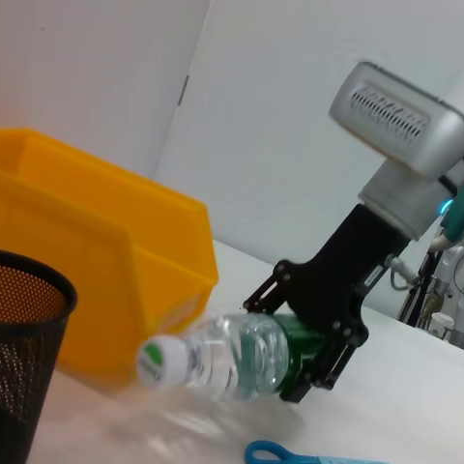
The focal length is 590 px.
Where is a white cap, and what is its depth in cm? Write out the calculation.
Pixel: (161, 362)
Edge pixels: (162, 335), (162, 389)
Apparent size = 389 - 335 = 54 px
Real size ≈ 3.2 cm
Depth = focal length × real size / apparent size = 590 × 3.2 / 54 = 35.0 cm
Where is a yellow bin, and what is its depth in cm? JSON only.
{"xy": [127, 239], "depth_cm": 39.0}
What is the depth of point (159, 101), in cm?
77.6
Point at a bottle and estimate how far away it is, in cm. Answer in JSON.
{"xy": [241, 357], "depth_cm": 39.1}
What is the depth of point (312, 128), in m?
0.798
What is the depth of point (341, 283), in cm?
43.3
